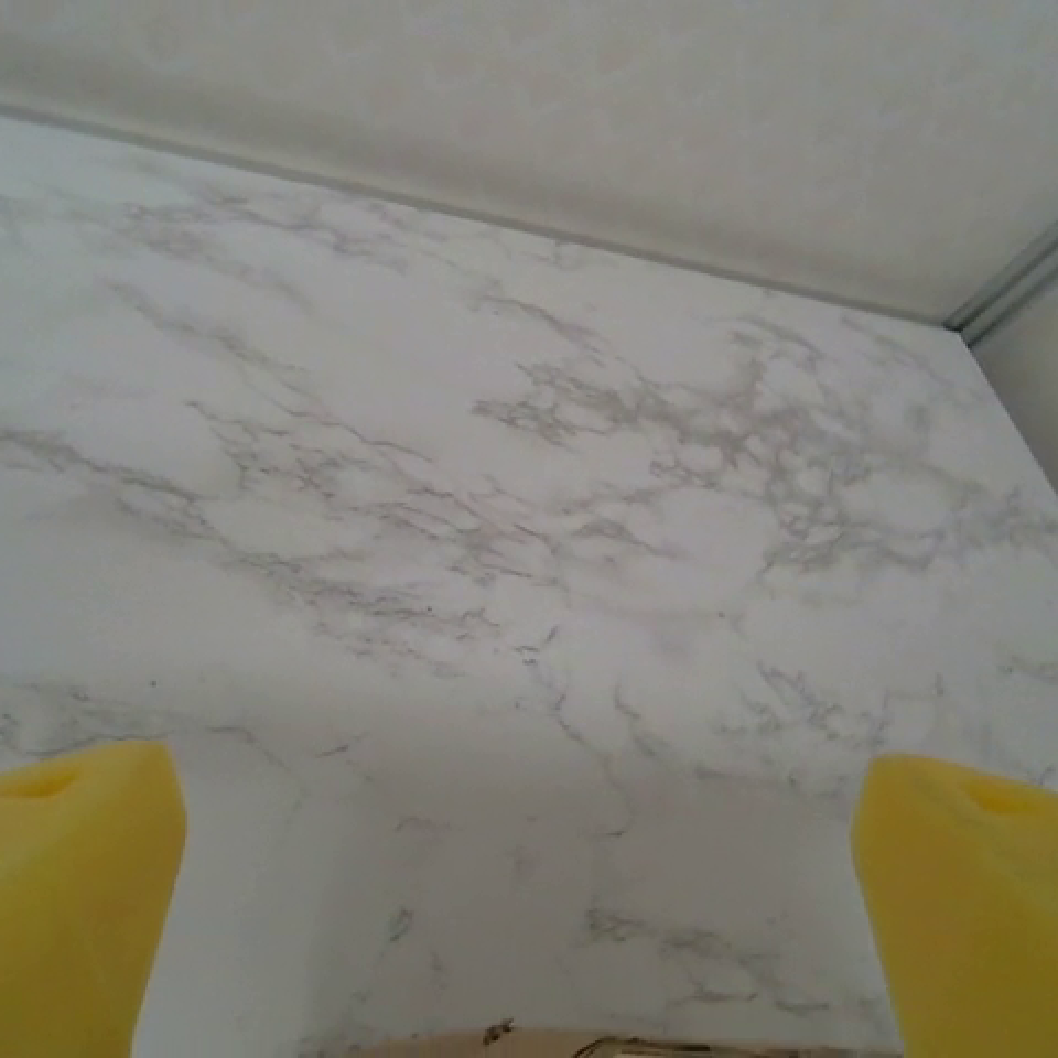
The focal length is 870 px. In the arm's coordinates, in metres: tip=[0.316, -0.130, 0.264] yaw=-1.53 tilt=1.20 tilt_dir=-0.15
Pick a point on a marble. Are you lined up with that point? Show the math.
Marble: at (523, 574)
Spot straight below the gripper: (188, 1034)
Offset right in the image ≈ 0.117 m
Offset up in the image ≈ 0.212 m
Image right, in the arm's axes = (cos(yaw), sin(yaw)) = (cos(-1.53), sin(-1.53)) = (0.041, -0.999)
Image up, in the arm's axes = (-sin(yaw), cos(yaw)) = (0.999, 0.041)
Move = offset right × image right + offset up × image up = 0.117 × (0.041, -0.999) + 0.212 × (0.999, 0.041) = (0.217, -0.108) m
Target = tip + move = (0.316, -0.130) + (0.217, -0.108) = (0.533, -0.238) m
Length of the move = √(0.217² + (-0.108)²) = 0.242 m
Lined up (within 0.02 m)? 0.242 ≥ 0.02, so no
